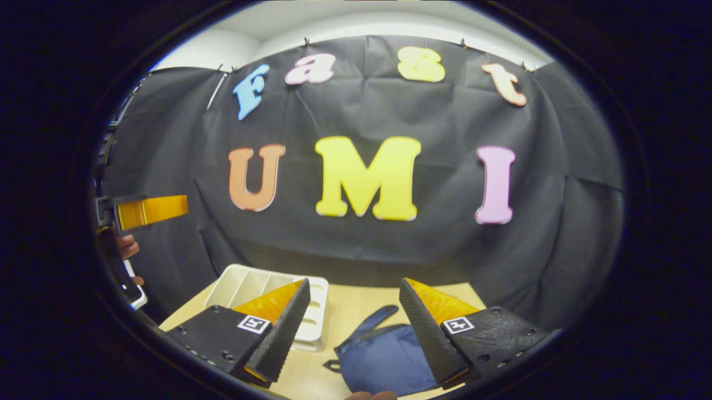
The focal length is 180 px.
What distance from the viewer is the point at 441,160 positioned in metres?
0.562

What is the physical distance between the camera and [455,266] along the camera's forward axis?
1.989 feet

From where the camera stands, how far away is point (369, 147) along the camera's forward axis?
59.7 centimetres

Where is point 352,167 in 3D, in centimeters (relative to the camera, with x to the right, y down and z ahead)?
(-1.0, -12.7, 61.6)

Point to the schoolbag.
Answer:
(383, 359)

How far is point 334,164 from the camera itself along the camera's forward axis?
2.050 ft

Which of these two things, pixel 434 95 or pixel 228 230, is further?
pixel 228 230

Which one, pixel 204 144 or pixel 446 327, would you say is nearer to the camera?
pixel 446 327

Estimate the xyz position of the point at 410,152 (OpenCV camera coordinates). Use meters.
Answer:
(0.179, -0.183, 0.576)

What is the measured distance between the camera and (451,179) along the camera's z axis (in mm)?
559

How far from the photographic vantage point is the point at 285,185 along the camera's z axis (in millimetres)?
662

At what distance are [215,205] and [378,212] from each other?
737mm

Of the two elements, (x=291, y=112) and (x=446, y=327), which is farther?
(x=291, y=112)

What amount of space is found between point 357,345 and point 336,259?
0.376m

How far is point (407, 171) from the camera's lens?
58.6cm

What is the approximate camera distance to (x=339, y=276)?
686mm

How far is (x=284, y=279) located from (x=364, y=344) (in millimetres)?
321

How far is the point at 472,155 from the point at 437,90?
30.3cm
